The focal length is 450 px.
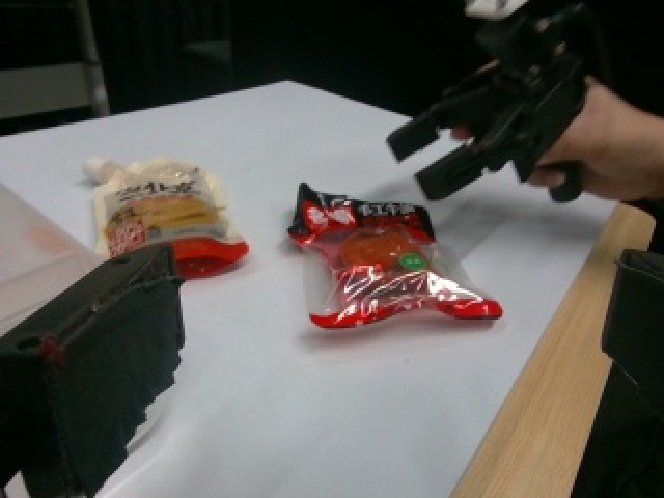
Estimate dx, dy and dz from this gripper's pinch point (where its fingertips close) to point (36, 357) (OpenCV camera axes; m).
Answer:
(-0.051, 0.006, -0.056)

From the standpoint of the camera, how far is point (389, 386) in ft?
0.733

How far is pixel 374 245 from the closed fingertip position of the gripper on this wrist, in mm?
180

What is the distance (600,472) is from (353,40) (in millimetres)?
1367

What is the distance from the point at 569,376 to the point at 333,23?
137.1cm

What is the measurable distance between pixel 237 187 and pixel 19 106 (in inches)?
64.11

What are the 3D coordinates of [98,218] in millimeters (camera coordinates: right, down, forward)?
(-164, -21, 323)

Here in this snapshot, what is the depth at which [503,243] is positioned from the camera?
1.145ft

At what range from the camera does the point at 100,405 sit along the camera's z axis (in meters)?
0.069

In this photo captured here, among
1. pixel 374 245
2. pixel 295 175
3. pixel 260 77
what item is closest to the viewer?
pixel 374 245

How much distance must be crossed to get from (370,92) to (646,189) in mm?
1160

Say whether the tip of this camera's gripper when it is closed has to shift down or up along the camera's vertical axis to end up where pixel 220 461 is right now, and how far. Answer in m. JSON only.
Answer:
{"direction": "down", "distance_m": 0.079}

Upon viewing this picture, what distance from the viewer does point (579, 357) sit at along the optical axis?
10.95 inches

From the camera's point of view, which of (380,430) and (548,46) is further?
(548,46)

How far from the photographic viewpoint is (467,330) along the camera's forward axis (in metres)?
0.262

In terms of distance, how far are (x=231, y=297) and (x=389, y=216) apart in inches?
5.41

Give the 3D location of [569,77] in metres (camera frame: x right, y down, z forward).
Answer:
(0.148, -0.107, 0.273)

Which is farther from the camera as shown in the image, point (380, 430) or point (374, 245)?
point (374, 245)

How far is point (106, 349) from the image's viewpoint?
7.0cm

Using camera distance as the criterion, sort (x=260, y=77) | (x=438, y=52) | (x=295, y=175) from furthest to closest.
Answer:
(x=260, y=77), (x=438, y=52), (x=295, y=175)

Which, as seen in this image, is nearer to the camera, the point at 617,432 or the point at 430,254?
the point at 617,432

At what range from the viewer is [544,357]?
27.5 centimetres

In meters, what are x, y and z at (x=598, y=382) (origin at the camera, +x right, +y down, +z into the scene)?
(0.160, 0.080, 0.262)

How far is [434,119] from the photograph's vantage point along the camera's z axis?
0.344 metres

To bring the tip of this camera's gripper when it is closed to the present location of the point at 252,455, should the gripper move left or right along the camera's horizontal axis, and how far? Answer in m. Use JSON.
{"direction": "left", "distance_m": 0.047}

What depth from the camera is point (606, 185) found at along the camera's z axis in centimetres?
32.9

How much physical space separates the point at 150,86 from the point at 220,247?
238.6 cm
